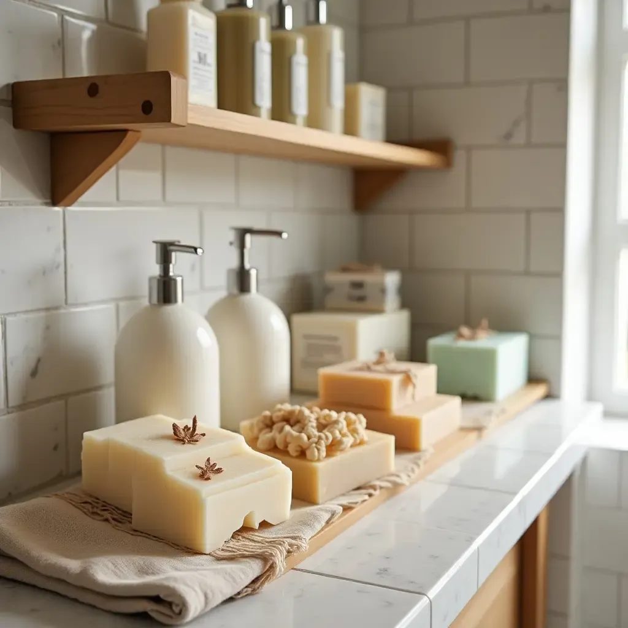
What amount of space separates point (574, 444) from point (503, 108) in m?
0.67

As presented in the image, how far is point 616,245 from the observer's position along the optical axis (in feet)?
5.66

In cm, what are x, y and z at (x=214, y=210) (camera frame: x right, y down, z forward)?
(-16, -16, 131)

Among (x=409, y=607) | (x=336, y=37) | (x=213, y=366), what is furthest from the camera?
(x=336, y=37)

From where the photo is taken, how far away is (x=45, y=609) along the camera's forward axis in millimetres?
712

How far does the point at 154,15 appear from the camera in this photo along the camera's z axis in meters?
1.02

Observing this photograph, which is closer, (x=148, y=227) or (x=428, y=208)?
(x=148, y=227)

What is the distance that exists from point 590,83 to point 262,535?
1245 millimetres

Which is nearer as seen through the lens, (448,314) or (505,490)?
(505,490)

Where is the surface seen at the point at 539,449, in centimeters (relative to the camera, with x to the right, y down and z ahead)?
(33, 20, 122)

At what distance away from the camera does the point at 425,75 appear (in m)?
1.69

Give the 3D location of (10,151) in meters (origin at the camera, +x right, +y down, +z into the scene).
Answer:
(-0.34, -0.18, 0.93)

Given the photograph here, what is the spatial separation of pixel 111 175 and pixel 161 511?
486 mm

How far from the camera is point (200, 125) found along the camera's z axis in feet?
2.97

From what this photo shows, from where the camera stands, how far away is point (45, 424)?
1.01 meters

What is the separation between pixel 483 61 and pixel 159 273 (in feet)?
2.74

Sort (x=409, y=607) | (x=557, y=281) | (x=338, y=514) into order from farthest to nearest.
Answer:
1. (x=557, y=281)
2. (x=338, y=514)
3. (x=409, y=607)

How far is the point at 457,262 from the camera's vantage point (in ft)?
5.56

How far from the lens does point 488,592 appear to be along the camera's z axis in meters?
1.09

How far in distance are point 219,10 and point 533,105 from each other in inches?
26.1

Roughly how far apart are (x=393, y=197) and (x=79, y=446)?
917 millimetres

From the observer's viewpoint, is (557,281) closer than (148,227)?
No

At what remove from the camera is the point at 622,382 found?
174 cm
